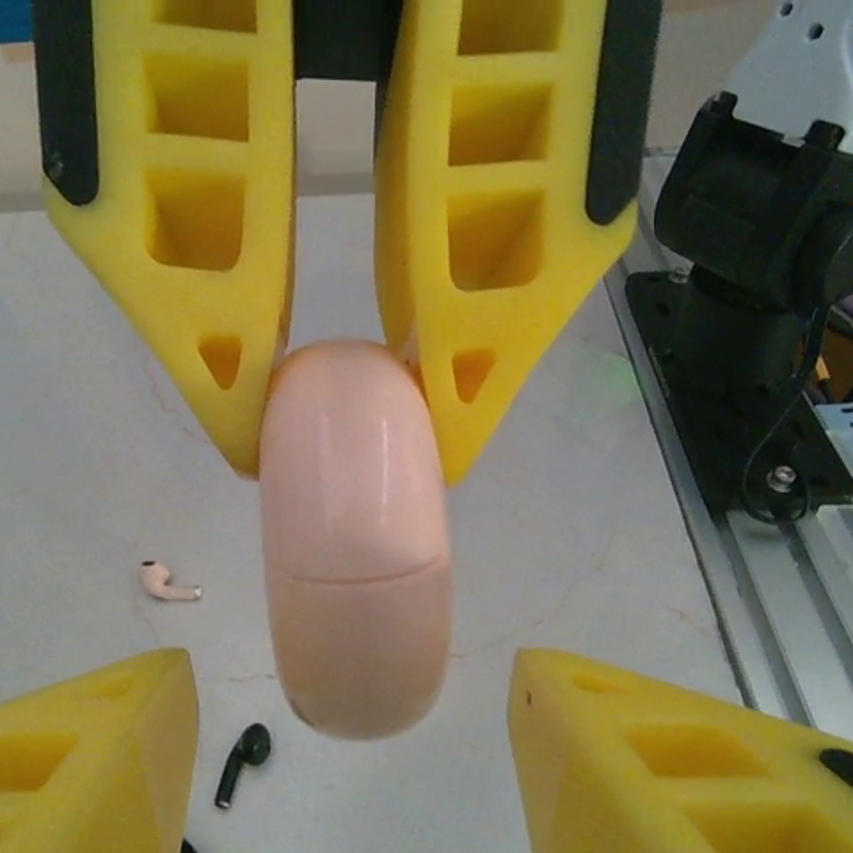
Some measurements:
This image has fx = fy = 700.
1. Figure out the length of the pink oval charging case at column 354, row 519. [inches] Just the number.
1.7
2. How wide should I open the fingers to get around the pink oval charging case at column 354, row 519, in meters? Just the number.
0.018
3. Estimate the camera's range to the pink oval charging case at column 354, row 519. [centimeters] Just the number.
6.6
